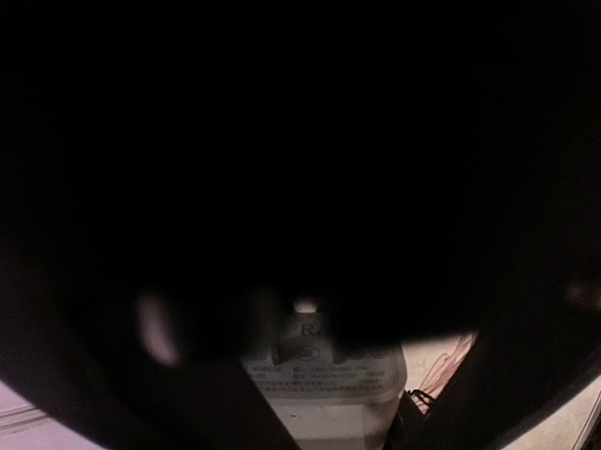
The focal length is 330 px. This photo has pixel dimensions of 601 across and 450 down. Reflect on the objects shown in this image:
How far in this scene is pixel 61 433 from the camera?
1.245 feet

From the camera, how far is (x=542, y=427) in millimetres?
235

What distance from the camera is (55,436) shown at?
1.217 feet

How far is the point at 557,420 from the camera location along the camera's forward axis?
0.23 m
